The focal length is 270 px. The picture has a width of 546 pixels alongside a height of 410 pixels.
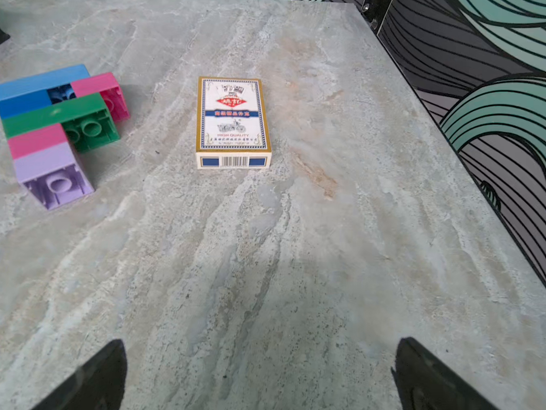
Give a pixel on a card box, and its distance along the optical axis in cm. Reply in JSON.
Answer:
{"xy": [232, 122], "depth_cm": 21.8}

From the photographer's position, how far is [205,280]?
169 mm

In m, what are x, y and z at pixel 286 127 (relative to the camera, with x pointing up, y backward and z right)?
(0.068, -0.256, 0.013)

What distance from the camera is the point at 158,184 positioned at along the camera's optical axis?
0.200 meters

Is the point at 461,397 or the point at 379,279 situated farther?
the point at 379,279

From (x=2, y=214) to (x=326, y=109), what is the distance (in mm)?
279

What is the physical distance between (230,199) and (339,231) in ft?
0.271

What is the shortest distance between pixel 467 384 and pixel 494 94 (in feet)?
1.011

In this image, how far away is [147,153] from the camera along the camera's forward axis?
212 millimetres

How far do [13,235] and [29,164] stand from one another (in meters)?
0.045

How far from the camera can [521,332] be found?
7.37 inches

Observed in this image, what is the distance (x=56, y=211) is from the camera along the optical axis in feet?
0.579

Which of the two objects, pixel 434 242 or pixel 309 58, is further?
pixel 309 58

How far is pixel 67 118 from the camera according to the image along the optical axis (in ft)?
0.588

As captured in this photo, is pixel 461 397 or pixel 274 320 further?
pixel 274 320

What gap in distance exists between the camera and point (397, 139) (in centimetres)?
27.5

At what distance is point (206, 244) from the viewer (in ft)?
0.593

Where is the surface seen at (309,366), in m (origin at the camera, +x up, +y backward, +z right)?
(-0.083, -0.154, 0.020)
